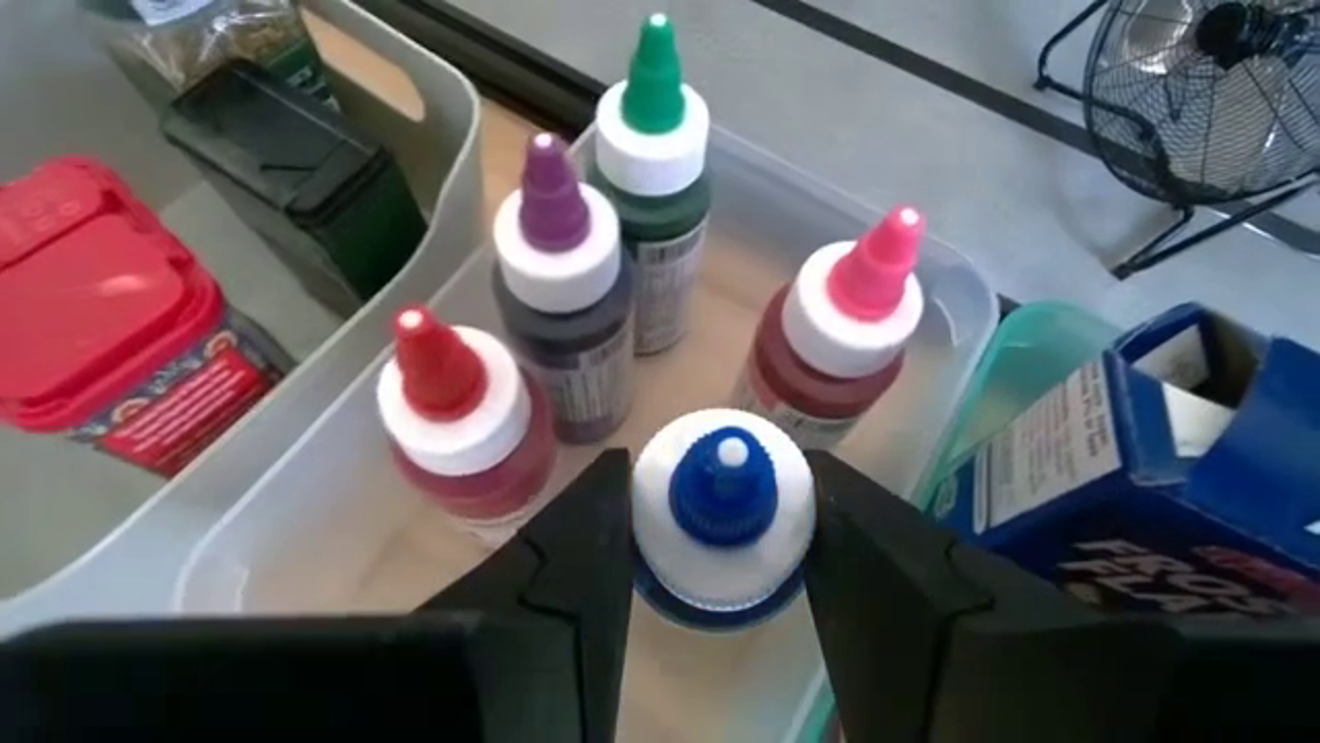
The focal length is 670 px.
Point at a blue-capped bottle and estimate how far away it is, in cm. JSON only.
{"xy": [722, 473], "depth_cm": 8.6}
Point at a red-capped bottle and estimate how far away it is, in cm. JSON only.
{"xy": [840, 318], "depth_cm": 13.7}
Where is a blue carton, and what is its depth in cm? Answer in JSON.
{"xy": [1139, 492], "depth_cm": 10.1}
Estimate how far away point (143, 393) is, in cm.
14.7
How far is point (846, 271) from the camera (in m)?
0.135
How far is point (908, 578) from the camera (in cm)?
6.6
